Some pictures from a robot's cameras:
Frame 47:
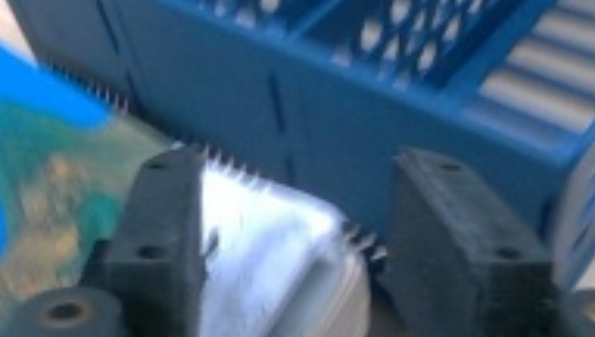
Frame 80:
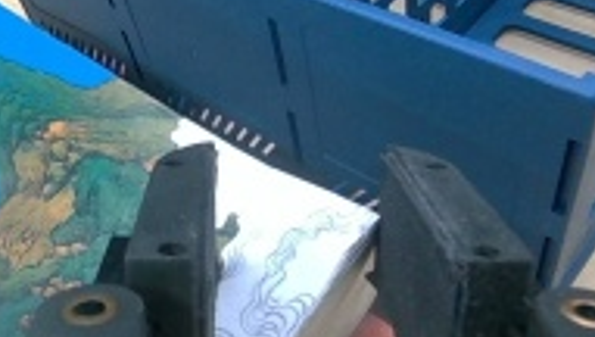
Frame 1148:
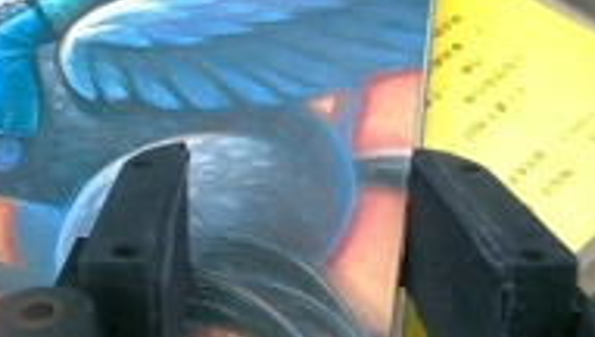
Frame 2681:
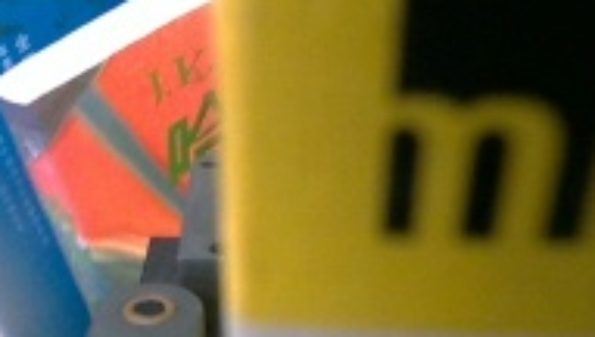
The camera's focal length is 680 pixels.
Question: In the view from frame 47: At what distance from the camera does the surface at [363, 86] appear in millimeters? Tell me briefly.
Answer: Estimated at 171 mm.

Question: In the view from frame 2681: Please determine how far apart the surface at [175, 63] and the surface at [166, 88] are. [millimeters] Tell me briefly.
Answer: Approximately 6 mm.

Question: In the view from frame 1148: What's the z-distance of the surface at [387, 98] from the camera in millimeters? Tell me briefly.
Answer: Estimated at 102 mm.

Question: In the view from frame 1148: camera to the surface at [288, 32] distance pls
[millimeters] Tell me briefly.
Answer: It's 121 mm away.

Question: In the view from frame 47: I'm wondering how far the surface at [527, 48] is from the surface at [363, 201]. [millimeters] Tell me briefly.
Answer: ~145 mm

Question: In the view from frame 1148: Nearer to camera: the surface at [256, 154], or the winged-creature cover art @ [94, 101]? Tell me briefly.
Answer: It looks like the surface at [256, 154] is nearer.

